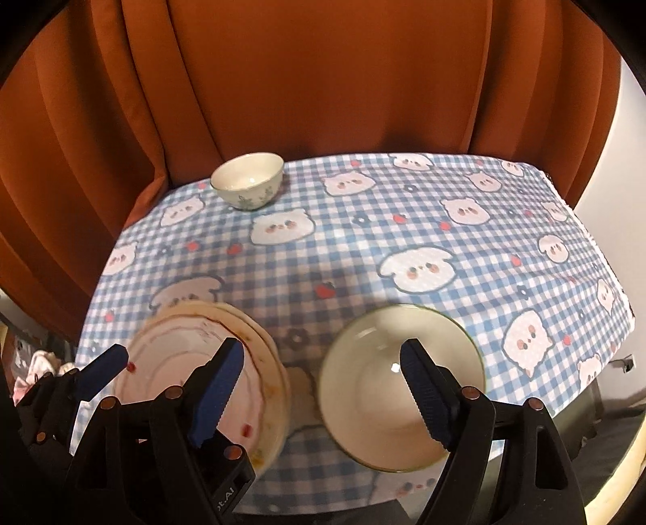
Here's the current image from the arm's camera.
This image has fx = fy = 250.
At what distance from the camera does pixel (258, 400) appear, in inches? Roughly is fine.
I'd estimate 7 inches.
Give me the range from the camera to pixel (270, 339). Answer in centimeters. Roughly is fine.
Its depth is about 23 centimeters.
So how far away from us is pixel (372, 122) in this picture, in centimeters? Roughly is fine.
The camera is 46 centimeters from pixel (372, 122).
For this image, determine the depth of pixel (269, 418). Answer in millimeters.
The camera is 182 millimeters from pixel (269, 418).
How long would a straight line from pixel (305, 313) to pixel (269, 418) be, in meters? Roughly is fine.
roughly 0.14 meters
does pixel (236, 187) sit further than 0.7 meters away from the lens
no
